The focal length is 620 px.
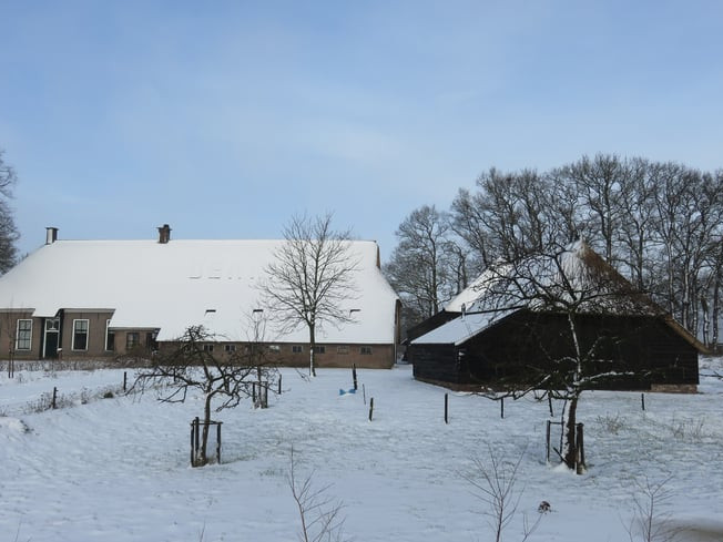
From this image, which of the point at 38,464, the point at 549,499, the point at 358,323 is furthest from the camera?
the point at 358,323

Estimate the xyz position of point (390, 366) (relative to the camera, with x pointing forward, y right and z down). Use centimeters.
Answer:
(4261, 203, 660)

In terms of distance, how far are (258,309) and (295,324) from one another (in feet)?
12.2

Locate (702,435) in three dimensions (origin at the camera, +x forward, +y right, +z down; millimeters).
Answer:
(16887, 9314, 4484)

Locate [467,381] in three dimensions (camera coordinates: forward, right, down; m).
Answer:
(26.70, 4.59, 4.80)

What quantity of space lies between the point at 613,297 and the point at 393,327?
27.9 metres

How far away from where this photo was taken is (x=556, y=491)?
38.1ft

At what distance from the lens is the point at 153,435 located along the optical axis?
1718cm

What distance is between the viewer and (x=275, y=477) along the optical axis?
41.6 feet

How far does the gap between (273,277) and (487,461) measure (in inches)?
1316

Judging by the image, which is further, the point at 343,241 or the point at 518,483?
the point at 343,241

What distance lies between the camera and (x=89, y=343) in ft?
143

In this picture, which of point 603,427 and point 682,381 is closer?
point 603,427

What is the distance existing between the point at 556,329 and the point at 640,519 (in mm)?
15693

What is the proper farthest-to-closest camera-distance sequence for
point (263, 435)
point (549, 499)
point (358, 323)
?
point (358, 323), point (263, 435), point (549, 499)

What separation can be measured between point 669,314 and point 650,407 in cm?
472

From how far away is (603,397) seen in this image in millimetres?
25046

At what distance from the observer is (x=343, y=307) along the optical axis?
146 ft

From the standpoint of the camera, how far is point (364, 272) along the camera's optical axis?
157 ft

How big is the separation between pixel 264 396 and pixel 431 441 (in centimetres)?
829

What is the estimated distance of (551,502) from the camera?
10724 millimetres

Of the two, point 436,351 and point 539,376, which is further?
point 436,351

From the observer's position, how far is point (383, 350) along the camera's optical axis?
42197mm
